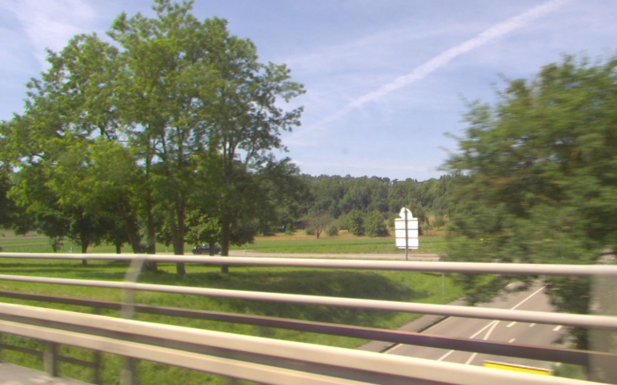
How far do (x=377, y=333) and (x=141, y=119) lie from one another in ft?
59.1

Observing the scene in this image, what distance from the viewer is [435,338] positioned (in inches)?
1102

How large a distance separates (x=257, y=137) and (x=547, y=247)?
32473mm

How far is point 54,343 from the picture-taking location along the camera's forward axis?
5.68 meters

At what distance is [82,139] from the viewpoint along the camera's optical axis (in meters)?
34.8

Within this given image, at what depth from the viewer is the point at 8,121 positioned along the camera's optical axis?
34945 millimetres

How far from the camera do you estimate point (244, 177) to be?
126 ft

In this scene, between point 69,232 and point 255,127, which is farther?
point 69,232

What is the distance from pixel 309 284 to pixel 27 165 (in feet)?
57.6

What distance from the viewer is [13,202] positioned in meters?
40.5

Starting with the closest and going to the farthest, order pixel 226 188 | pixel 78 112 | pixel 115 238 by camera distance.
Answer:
1. pixel 226 188
2. pixel 78 112
3. pixel 115 238

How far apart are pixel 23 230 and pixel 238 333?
117 ft

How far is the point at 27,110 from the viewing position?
109 feet

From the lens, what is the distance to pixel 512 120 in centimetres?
1179

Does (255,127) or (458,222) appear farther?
(255,127)

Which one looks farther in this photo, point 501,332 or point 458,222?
point 501,332

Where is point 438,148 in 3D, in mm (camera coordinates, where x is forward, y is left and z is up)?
(13440, -3406, 1104)

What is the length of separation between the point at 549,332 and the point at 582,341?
58.5 ft

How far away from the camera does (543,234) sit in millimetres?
10800

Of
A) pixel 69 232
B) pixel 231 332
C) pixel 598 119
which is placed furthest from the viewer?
pixel 69 232

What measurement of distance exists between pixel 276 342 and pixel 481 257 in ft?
51.8

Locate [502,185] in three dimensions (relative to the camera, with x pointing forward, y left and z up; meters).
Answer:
(11.22, -4.32, 0.16)

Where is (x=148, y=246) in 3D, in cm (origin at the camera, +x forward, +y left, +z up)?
(3754, 1066, -361)
